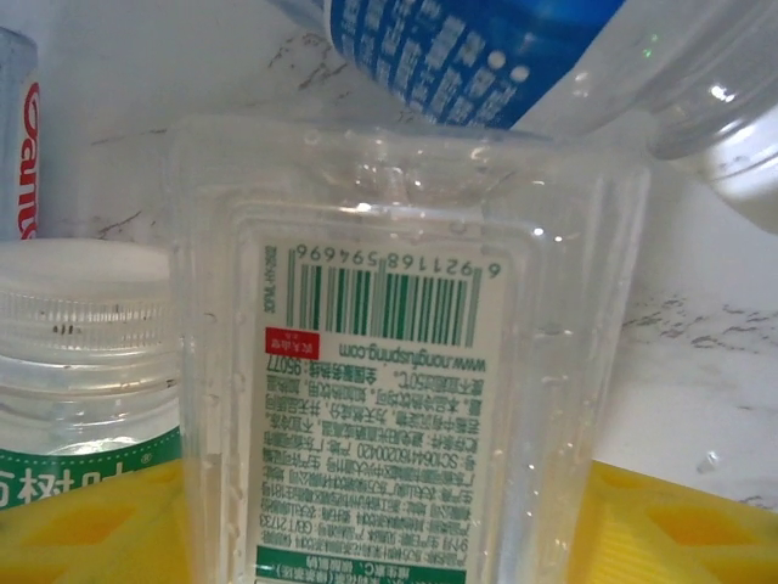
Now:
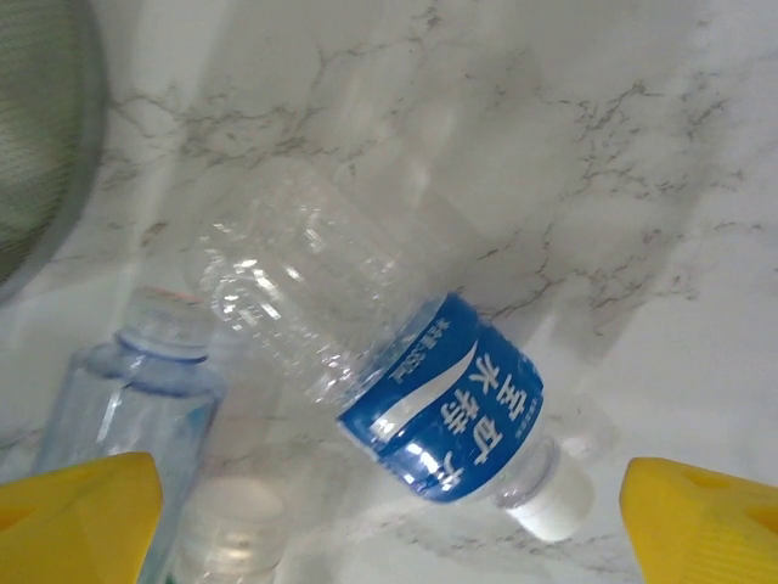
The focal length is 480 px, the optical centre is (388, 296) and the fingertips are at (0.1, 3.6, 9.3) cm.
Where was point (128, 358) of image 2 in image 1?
out of view
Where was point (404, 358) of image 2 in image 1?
out of view
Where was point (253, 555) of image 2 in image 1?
[87, 359]
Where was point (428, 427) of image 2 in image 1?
out of view
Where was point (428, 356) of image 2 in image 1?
out of view
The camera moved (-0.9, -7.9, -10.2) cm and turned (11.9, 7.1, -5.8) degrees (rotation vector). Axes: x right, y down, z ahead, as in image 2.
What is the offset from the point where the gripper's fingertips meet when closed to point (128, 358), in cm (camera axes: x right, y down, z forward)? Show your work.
Same point in image 1: out of view, so can't triangulate
Estimated depth ≈ 16.9 cm
Right of the camera = (x - centre x) · depth / focal length = (128 - 388) · 16.9 / 480 = -9.2 cm
Down from the camera = (y - centre y) · depth / focal length = (358 - 296) · 16.9 / 480 = 2.2 cm
From the fingertips = (right, down, depth) - fingertips = (-9.2, 2.2, 16.9) - (0.1, 3.6, 9.3) = (-9.3, -1.4, 7.6) cm
Would the fingertips close on that exact spot? no
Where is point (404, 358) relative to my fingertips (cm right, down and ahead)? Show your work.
Same point in image 1: out of view, so can't triangulate
Estimated depth ≈ 14.6 cm
Right of the camera = (x - centre x) · depth / focal length = (404 - 388) · 14.6 / 480 = 0.5 cm
Down from the camera = (y - centre y) · depth / focal length = (358 - 296) · 14.6 / 480 = 1.9 cm
From the fingertips = (right, down, depth) - fingertips = (0.5, 1.9, 14.6) - (0.1, 3.6, 9.3) = (0.4, -1.7, 5.3) cm
Would the fingertips close on that exact spot? no
